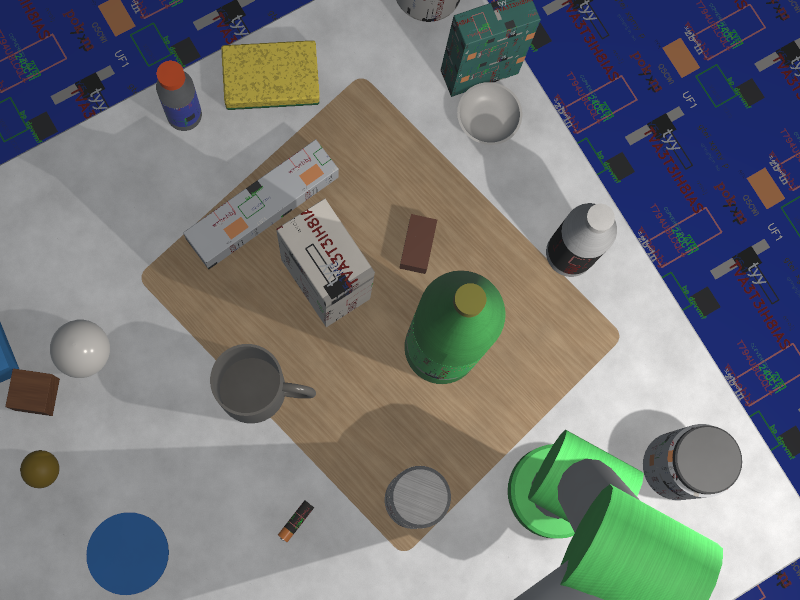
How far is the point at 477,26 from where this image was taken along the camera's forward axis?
138.6 cm

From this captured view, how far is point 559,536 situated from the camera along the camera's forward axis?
4.669ft

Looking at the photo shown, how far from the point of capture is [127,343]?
4.820 feet

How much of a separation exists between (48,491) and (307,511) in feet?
0.972

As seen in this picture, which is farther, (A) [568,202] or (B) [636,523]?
(A) [568,202]

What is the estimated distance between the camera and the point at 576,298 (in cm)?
150.9

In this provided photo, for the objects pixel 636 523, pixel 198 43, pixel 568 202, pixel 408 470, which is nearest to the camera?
pixel 636 523

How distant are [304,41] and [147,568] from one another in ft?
2.126

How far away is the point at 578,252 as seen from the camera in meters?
1.399

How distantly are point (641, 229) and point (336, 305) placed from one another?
1215 mm

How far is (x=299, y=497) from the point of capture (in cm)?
144.8

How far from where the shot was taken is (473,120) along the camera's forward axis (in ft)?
5.049

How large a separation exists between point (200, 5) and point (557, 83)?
0.727 meters

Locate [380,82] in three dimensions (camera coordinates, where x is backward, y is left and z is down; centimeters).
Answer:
(-154.6, 2.4, -26.8)

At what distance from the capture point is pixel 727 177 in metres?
2.492

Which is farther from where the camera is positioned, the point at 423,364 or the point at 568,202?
the point at 568,202

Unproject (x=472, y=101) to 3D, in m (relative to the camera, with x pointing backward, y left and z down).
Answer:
(-1.540, -0.089, -0.243)
